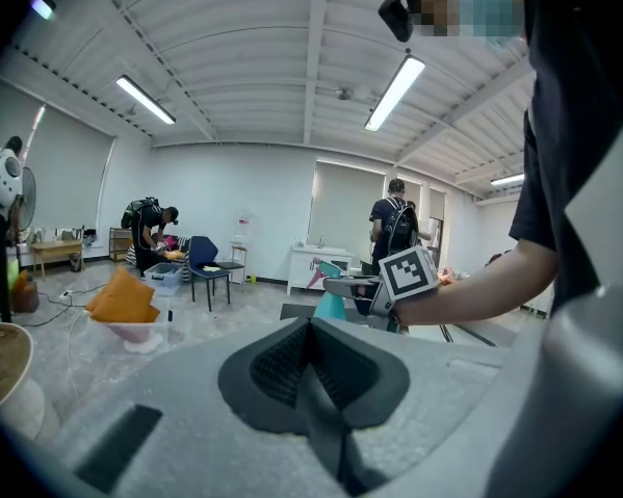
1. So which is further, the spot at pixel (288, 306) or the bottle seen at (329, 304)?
the spot at pixel (288, 306)
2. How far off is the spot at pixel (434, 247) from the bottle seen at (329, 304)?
15 ft
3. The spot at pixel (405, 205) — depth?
5 ft
